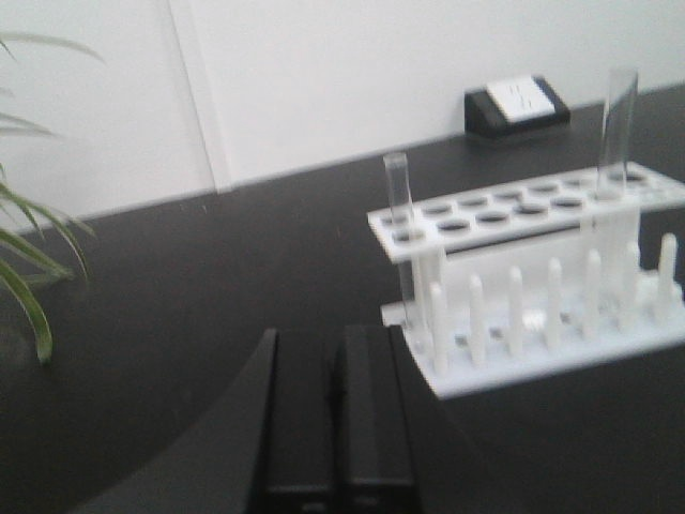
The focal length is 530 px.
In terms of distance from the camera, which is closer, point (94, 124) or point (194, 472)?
point (194, 472)

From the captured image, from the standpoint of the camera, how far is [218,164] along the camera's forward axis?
32.31 inches

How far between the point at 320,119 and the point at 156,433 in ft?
1.964

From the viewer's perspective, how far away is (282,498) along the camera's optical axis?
0.076 m

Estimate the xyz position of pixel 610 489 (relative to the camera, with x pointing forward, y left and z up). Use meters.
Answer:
(0.274, -0.143, -0.131)

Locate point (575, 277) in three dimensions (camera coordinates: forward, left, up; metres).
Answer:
(0.397, -0.181, -0.032)

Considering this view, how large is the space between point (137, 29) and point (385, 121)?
40.2 centimetres

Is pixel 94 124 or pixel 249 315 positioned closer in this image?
pixel 249 315

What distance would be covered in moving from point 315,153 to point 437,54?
0.258 meters

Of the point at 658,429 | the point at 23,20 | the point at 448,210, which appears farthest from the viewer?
the point at 23,20

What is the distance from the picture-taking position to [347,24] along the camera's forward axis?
0.811m

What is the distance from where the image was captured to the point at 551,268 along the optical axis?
1.193ft

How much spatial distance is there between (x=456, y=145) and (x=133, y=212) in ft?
1.715

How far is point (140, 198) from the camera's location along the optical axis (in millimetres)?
812

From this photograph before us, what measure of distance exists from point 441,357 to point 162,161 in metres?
0.582

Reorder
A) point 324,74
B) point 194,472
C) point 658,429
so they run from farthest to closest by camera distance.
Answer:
point 324,74 → point 658,429 → point 194,472

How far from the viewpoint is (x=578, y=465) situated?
0.291m

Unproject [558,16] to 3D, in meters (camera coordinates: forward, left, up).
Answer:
(0.912, -0.385, 0.373)

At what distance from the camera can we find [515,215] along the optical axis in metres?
0.373

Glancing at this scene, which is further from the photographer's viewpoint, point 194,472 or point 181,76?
point 181,76

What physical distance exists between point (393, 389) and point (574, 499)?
0.237 meters

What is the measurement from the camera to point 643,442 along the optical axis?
0.298m

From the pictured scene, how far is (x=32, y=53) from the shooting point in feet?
2.304
